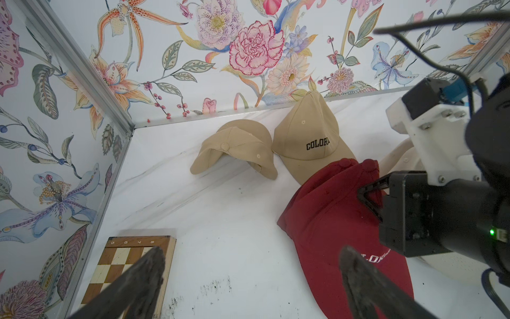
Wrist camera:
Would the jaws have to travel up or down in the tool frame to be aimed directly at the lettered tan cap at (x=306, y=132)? Down
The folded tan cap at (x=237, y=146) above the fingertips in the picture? Yes
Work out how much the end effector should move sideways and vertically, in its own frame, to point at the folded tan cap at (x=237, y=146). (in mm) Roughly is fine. Left: 30 mm / down: 57 mm
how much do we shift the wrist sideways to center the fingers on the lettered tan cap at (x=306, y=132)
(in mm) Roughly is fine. Right: 123 mm
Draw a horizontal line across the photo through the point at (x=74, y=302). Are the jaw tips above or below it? Above
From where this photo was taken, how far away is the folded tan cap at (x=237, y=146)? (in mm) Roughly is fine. 355 mm
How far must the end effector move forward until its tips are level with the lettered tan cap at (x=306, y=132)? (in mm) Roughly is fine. 325 mm
